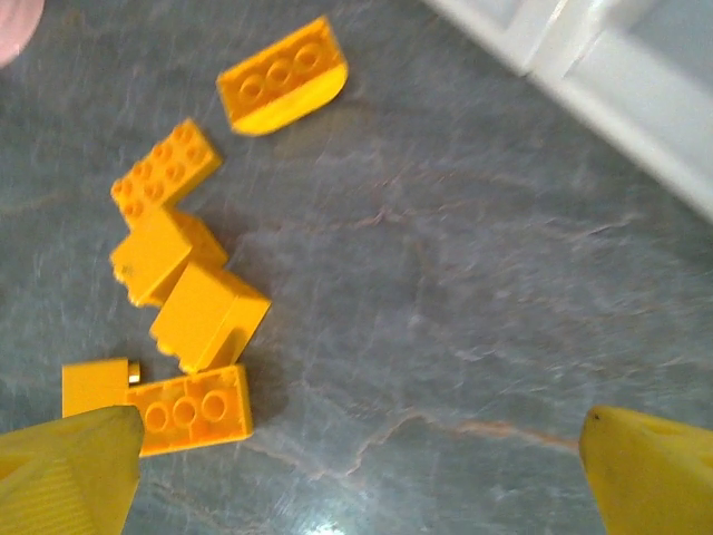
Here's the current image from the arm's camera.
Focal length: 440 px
**Question:** If a robot mixed up left and right and fetched what it thought was the left one of the yellow brick near (x=149, y=261) and the pink cup in this image, which would it bring, the yellow brick near (x=149, y=261) or the pink cup?
**Answer:** the yellow brick

**Question:** Viewed from the camera, which direction does the yellow lego near (x=287, y=80) move if it trades places with the yellow brick near (x=149, y=261): right or left?
**Answer:** left

**Question:** Gripper yanks the pink cup sideways, camera view: which way does it go, left or right?
**Answer:** right

**Question:** Which of the yellow lego near (x=287, y=80) or the yellow brick near (x=149, y=261) sits with a smaller gap to the image's upper border?
**Answer:** the yellow lego

